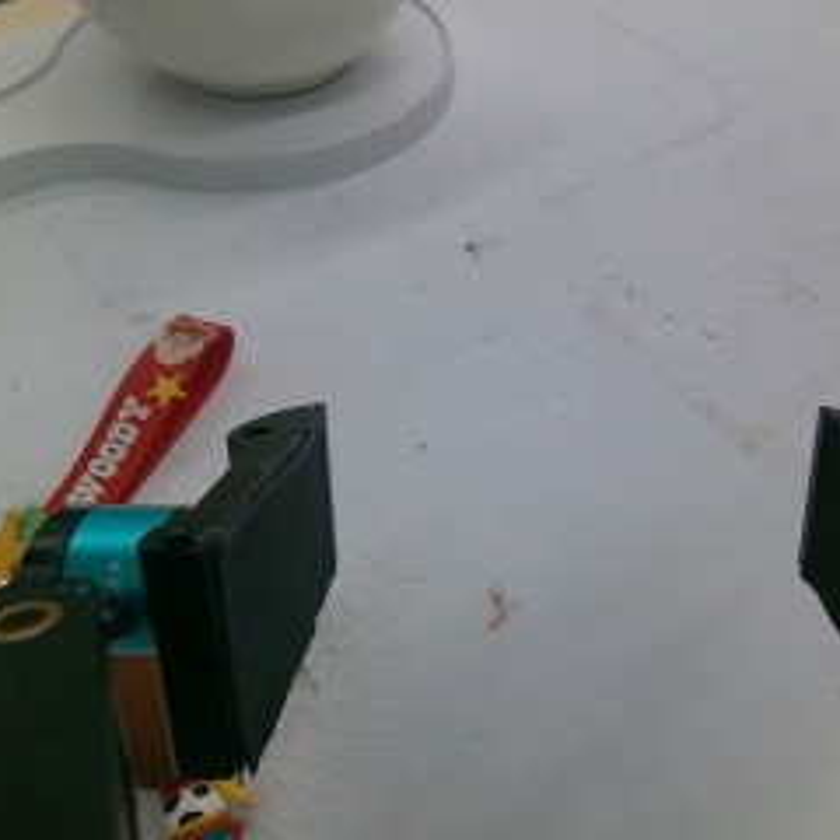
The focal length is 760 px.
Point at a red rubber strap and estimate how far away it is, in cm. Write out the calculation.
Position in the image: (173, 376)
Edge pixels: (112, 398), (171, 443)
Size in pixels = √((171 - 112)² + (443 - 398)²) = 74 px
Physical size ≈ 1.9 cm
Depth = focal length × physical size / size in pixels = 760 × 1.9 / 74 = 19.5 cm
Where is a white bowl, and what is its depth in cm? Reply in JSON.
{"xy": [253, 47], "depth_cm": 26.5}
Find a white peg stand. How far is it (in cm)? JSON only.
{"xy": [103, 120], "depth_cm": 28.7}
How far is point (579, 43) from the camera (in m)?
0.388
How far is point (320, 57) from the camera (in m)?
0.281
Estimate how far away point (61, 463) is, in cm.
20.5
